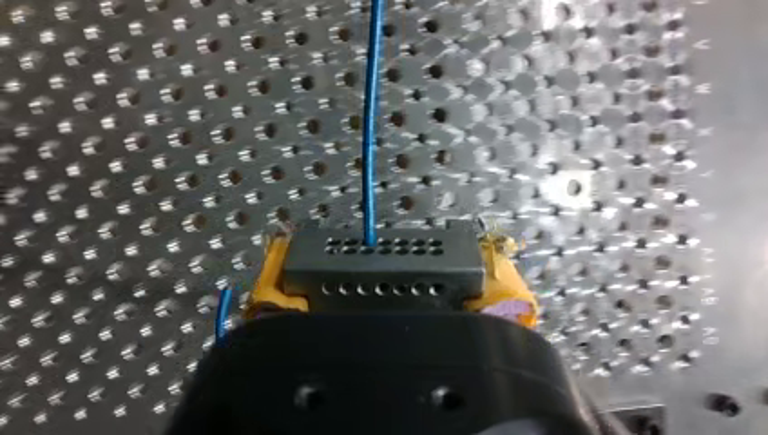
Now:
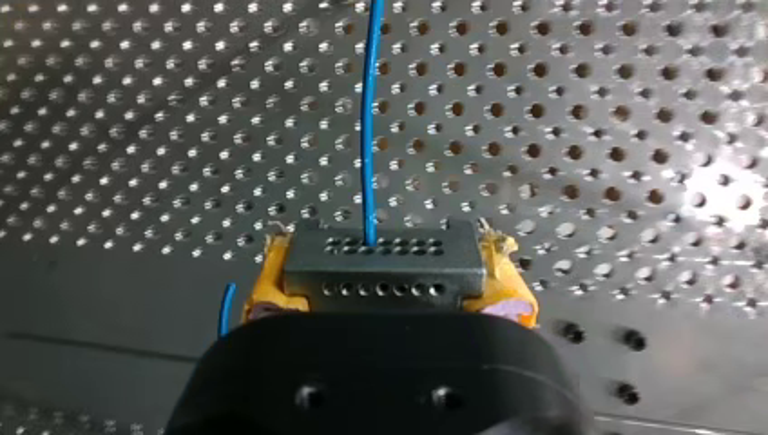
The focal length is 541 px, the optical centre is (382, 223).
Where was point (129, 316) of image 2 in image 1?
out of view
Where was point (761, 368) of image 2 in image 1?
out of view
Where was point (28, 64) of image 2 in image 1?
out of view
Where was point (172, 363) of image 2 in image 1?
out of view
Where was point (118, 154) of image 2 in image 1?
out of view
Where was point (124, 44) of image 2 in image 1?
out of view
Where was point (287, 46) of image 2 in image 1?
out of view
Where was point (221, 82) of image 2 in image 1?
out of view
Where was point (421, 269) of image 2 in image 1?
moved
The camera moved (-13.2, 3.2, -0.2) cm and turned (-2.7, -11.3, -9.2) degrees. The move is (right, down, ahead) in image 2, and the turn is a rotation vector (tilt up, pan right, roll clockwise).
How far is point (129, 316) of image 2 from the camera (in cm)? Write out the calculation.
Match in image 1: out of view, so can't triangulate
Estimated depth ≈ 34.6 cm
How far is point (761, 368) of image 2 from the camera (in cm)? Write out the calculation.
Match in image 1: out of view, so can't triangulate
Estimated depth ≈ 27.4 cm
